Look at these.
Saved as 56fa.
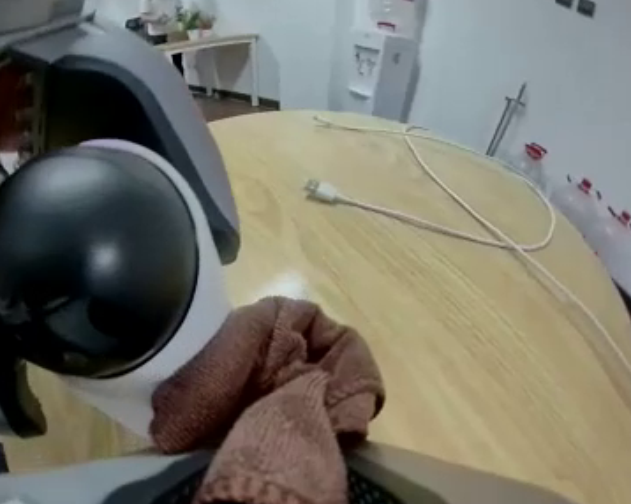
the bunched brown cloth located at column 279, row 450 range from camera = 6.1 cm.
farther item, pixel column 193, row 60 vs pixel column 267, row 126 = Pixel column 193, row 60.
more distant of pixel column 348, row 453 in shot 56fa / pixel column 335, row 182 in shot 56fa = Pixel column 335, row 182 in shot 56fa.
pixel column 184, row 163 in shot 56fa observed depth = 8.3 cm.
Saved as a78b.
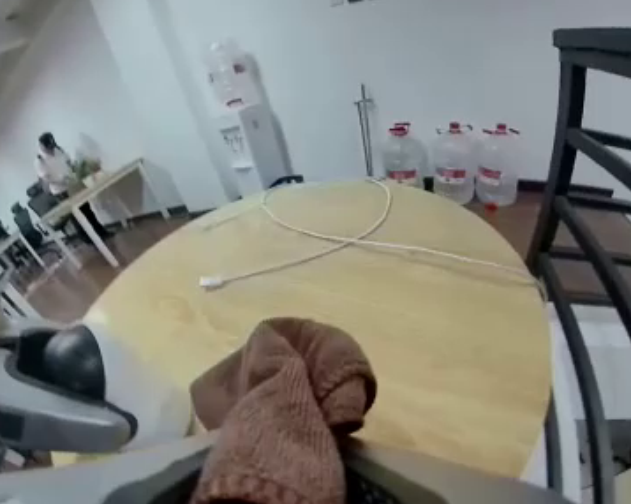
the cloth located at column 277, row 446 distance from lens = 6.4 cm.
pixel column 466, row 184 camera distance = 172.1 cm.
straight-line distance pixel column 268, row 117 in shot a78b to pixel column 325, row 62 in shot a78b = 53.8 cm.
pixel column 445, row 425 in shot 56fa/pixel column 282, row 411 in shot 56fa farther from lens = Pixel column 445, row 425 in shot 56fa.
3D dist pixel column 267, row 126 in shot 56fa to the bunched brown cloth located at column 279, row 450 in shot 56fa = 38.5 cm.
